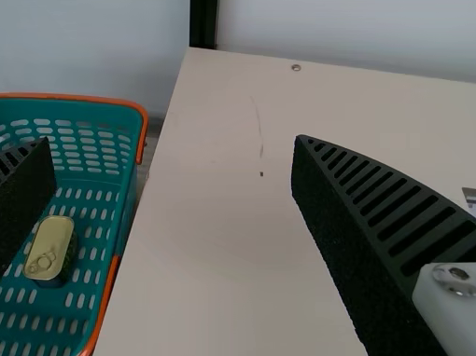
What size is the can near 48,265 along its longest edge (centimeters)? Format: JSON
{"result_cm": 10.4}

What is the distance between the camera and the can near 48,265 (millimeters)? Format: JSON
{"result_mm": 524}

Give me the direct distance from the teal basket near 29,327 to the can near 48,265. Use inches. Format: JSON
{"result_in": 3.6}

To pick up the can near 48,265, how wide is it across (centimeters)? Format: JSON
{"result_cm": 6.4}

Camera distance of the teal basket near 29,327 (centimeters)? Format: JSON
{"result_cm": 51.6}

